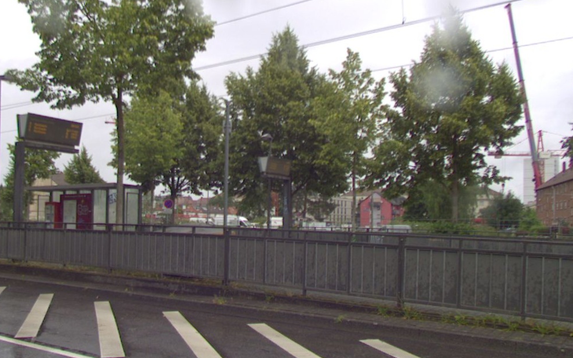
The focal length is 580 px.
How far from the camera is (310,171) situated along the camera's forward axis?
35616mm

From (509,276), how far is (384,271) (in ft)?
4.90

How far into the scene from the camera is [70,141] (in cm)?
1398

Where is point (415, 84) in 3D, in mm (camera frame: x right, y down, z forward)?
(6199, -4494, 30413)

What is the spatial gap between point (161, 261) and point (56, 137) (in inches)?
216

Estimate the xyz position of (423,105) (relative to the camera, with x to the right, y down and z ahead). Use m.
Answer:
(6.45, -3.40, 29.58)

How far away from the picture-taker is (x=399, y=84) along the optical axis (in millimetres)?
30977

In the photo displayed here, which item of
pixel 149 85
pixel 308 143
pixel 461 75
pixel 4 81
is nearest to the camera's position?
pixel 149 85

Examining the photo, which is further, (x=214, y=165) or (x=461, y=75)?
(x=214, y=165)

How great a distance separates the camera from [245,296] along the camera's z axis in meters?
8.88

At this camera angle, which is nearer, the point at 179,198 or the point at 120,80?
the point at 120,80

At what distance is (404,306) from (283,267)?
6.02 feet

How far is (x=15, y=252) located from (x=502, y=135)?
80.5 ft

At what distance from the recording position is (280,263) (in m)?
8.81

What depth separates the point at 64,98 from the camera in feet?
39.9

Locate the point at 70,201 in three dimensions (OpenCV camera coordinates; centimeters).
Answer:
(-1164, 113, 2980)

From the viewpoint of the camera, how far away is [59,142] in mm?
13716

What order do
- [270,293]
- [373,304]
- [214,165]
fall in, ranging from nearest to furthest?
[373,304]
[270,293]
[214,165]

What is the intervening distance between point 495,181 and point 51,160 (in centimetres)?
2360

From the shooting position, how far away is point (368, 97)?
21244 millimetres

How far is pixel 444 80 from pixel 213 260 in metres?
23.0

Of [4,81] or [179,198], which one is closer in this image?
[4,81]

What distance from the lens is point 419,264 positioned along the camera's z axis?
7.80 metres
